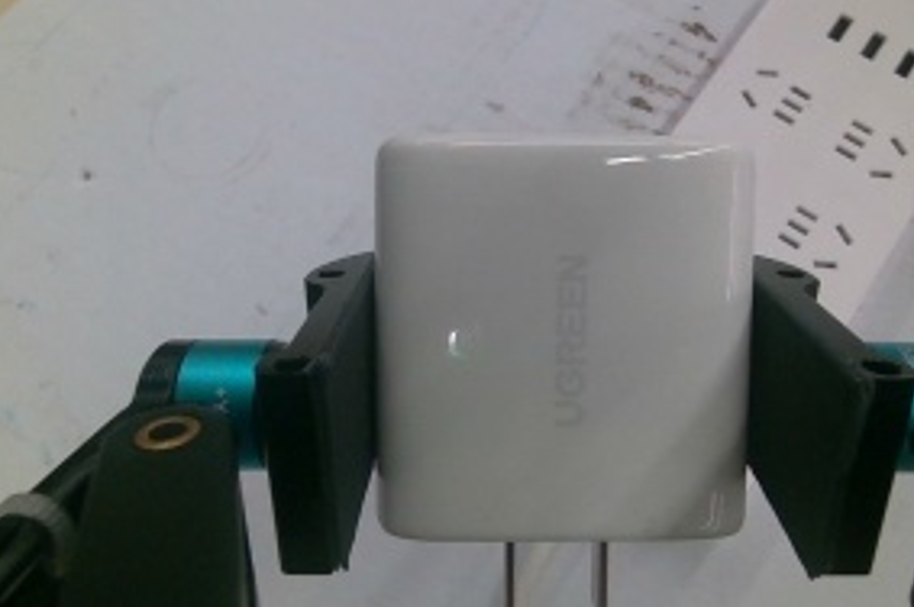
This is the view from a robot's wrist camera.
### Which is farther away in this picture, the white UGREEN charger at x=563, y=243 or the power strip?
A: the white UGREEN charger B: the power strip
B

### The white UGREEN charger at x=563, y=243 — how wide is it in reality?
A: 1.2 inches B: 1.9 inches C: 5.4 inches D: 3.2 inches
B

